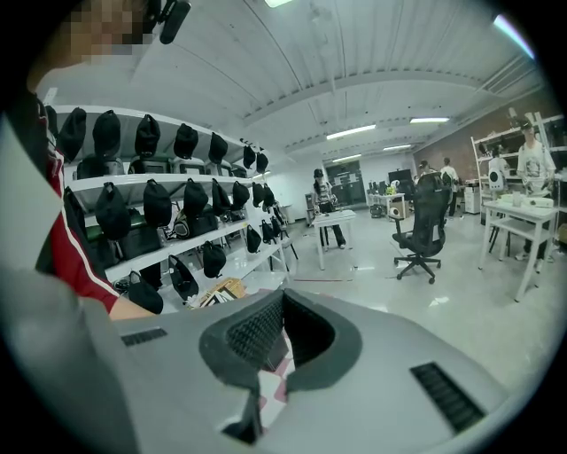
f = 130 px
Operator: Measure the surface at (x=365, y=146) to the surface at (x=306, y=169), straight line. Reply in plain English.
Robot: Straight-line distance, the surface at (x=365, y=146) to the surface at (x=306, y=169): 8.1 ft.
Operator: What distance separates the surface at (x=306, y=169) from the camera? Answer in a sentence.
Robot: The surface at (x=306, y=169) is at a depth of 14.6 ft.
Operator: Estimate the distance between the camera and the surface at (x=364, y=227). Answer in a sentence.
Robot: The depth of the surface at (x=364, y=227) is 11.2 ft.
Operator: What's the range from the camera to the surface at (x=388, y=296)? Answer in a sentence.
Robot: The surface at (x=388, y=296) has a depth from the camera of 3.5 ft.
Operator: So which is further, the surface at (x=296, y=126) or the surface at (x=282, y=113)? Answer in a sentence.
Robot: Comparing how far the surface at (x=296, y=126) and the surface at (x=282, y=113) are from the camera, the farther is the surface at (x=296, y=126).
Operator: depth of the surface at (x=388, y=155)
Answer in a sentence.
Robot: The surface at (x=388, y=155) appears at a camera distance of 12.9 ft.
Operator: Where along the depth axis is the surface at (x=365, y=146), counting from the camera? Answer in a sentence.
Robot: The camera is separated from the surface at (x=365, y=146) by 13.3 ft.
